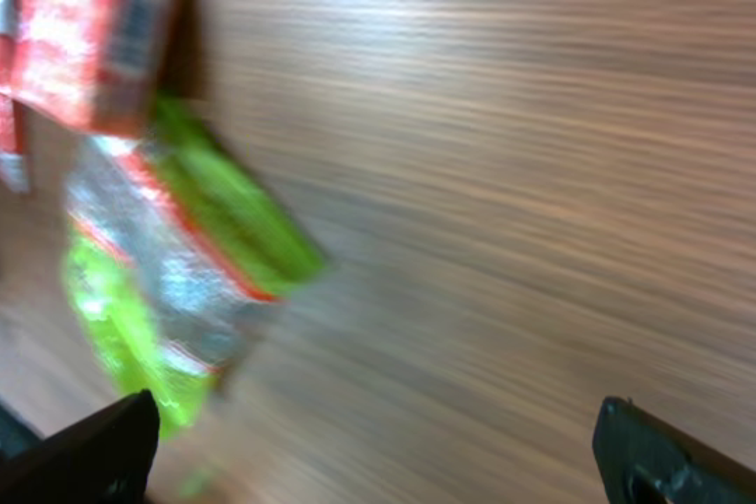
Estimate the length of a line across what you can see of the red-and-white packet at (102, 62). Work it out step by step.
Actual size ≈ 5.7 cm
Opposite edges: (17, 51), (156, 69)
Apparent size = √((156 − 17)² + (69 − 51)²) = 140 px
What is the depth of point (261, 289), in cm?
19.1
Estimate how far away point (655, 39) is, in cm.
10.9
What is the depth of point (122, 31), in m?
0.168
